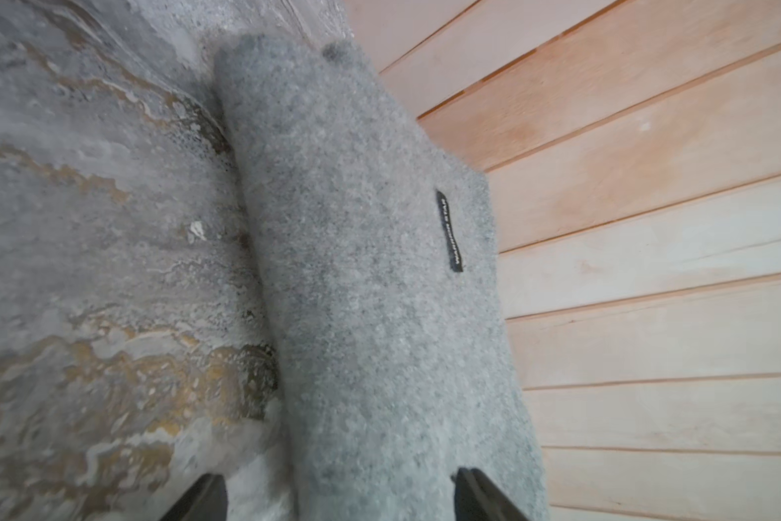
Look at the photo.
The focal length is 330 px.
The grey folded scarf at 369,255, left or right of the fingertips, and how much in millimetres? Format: JSON Positive means right.
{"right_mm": 11}

Vertically, in the tool's frame, how far is it from the tool tip's line to the grey folded scarf at 369,255 in millimetres? Format: JSON Positive means down.
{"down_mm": -41}

Still short of the grey folded scarf at 369,255 after the jaws advance 100 mm straight ahead? Format: JSON
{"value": false}

